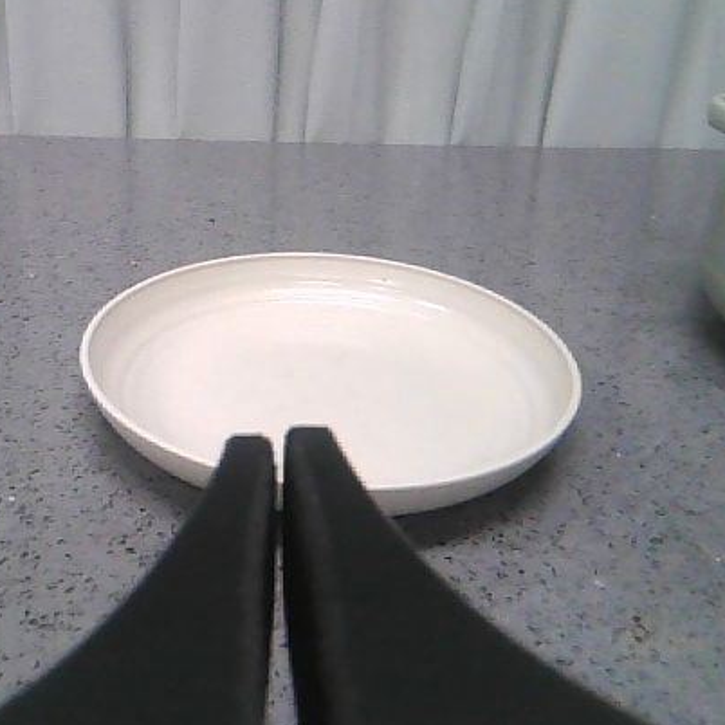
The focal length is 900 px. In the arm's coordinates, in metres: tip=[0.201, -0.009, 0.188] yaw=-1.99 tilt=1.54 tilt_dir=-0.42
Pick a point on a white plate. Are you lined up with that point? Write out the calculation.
White plate: at (329, 367)
Where the gripper would land if lowered vertically: below the picture
Error right in the picture ~ 0.034 m
Error up in the picture ~ 0.242 m
Picture right, in the arm's axes = (cos(yaw), sin(yaw)) = (cos(-1.99), sin(-1.99)) = (-0.407, -0.913)
Picture up, in the arm's axes = (-sin(yaw), cos(yaw)) = (0.913, -0.407)
Move = error right * picture right + error up * picture up = 0.034 * (-0.407, -0.913) + 0.242 * (0.913, -0.407) = (0.207, -0.130) m
Goal = tip + move = (0.201, -0.009) + (0.207, -0.130) = (0.408, -0.139) m
Distance to move = sqrt(0.207**2 + (-0.130)**2) = 0.244 m
Lined up (within 0.02 m)? 0.244 >= 0.02, so no
